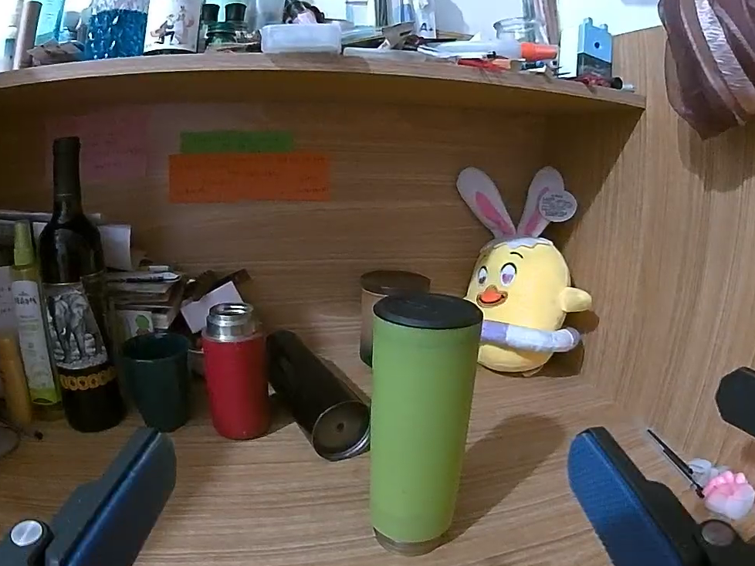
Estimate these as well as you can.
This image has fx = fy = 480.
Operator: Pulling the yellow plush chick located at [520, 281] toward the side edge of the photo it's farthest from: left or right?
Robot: left
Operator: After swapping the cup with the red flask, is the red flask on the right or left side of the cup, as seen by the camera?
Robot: right
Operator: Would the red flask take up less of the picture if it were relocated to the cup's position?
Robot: no
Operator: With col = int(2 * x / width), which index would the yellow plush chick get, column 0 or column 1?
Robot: column 1
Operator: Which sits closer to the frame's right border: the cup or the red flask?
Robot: the cup
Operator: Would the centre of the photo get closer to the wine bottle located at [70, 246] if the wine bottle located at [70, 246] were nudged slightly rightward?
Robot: yes
